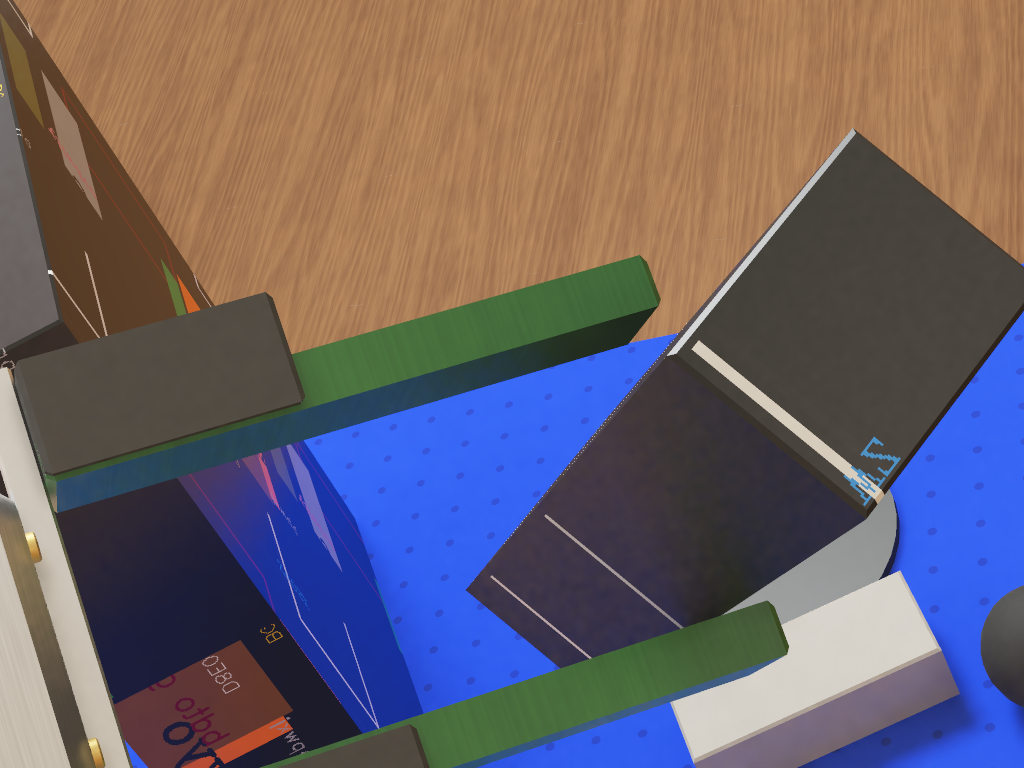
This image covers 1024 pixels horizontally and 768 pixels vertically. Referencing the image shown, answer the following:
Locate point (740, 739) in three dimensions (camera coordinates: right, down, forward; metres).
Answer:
(0.071, 0.111, 0.737)

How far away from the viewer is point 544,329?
0.399m

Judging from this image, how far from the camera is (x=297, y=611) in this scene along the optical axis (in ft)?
2.248

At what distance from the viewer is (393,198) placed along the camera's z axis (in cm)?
246.6

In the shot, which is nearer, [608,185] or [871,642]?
[871,642]

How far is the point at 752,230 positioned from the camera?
87.37 inches

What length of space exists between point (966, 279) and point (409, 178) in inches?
85.24

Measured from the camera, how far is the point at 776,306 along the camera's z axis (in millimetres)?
324

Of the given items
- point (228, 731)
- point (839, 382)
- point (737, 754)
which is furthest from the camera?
point (737, 754)

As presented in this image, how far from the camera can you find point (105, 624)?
635 millimetres

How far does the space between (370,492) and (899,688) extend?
25.6 cm

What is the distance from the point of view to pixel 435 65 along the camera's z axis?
2603mm

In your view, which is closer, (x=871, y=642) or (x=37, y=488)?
(x=37, y=488)

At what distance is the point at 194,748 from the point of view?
2.209 ft

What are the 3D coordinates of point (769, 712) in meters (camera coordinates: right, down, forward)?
(0.081, 0.103, 0.739)

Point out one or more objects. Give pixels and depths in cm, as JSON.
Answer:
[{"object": "block", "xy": [823, 684], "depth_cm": 73.9}]

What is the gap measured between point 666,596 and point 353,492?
52.4cm

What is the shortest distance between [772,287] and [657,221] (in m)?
1.963
